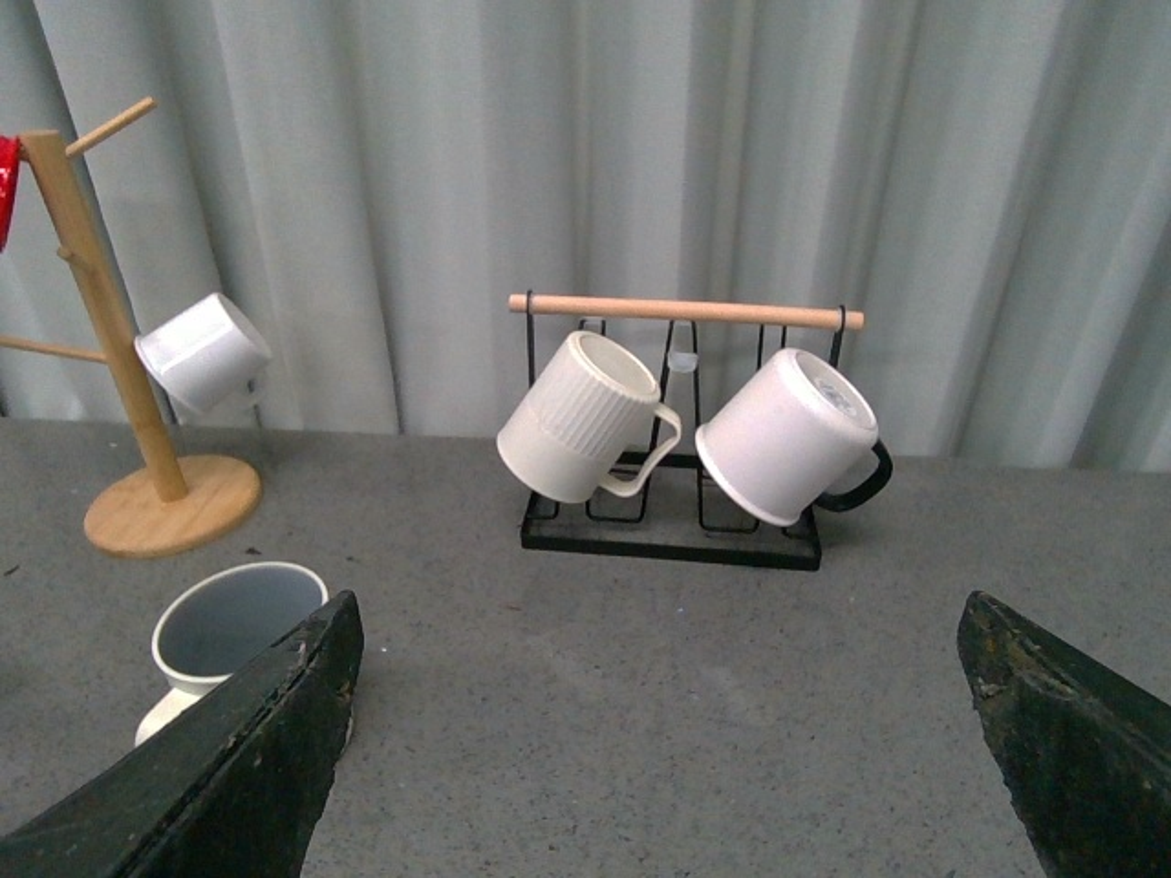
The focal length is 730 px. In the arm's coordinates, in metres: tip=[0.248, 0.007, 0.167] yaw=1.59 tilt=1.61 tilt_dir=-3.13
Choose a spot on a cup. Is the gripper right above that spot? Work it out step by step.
Cup: pixel (591, 403)
Going straight down, the gripper lands: below the image
Error right in the image: about -0.008 m
Error up in the image: about 0.350 m
Image right, in the arm's axes = (cos(yaw), sin(yaw)) = (cos(1.59), sin(1.59)) = (-0.019, 1.000)
Image up, in the arm's axes = (-sin(yaw), cos(yaw)) = (-1.000, -0.019)
Move = error right * image right + error up * image up = -0.008 * (-0.019, 1.000) + 0.350 * (-1.000, -0.019) = (-0.350, -0.015) m
Target = tip + move = (0.248, 0.007) + (-0.350, -0.015) = (-0.102, -0.008) m
Distance to move = sqrt((-0.350)^2 + (-0.015)^2) = 0.350 m
Lined up (within 0.02 m)? 0.350 >= 0.02, so no
